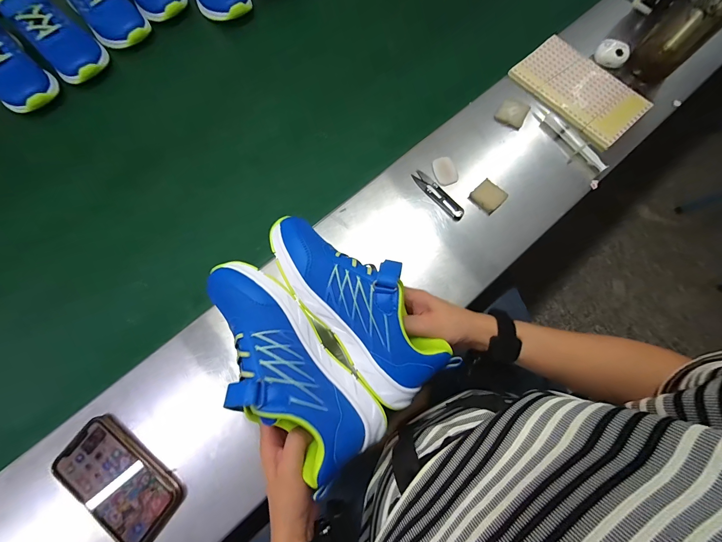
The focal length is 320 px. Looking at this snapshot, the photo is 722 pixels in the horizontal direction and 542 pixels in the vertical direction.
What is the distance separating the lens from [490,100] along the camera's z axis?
547 millimetres

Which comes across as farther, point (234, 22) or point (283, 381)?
point (234, 22)

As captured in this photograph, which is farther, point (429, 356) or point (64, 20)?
point (64, 20)

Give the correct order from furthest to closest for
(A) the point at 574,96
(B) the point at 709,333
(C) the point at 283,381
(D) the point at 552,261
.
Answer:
(B) the point at 709,333
(D) the point at 552,261
(A) the point at 574,96
(C) the point at 283,381

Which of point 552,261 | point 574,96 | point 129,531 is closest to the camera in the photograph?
point 129,531

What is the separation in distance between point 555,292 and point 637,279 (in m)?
0.330

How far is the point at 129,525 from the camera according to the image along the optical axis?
0.372 metres

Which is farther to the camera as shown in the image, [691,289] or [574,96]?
[691,289]

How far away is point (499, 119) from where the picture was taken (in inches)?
21.36

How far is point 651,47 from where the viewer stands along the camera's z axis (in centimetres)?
54.3

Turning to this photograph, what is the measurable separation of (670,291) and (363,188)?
55.74 inches

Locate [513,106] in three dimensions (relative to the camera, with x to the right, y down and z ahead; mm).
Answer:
(261, -282, 547)

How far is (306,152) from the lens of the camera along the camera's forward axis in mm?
585

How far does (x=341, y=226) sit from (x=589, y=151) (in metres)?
0.409

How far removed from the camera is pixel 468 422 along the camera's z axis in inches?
13.70

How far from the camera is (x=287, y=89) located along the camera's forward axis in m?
0.600

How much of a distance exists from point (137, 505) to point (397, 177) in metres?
0.550

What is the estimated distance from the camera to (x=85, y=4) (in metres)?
0.590

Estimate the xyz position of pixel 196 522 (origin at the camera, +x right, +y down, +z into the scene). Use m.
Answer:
(-0.197, 0.300, 0.383)

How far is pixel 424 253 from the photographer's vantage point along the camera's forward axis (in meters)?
0.477

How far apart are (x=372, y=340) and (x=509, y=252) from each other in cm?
28.5

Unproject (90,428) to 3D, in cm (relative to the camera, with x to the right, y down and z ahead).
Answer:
(-34.2, 20.0, 40.6)

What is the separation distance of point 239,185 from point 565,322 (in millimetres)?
1212
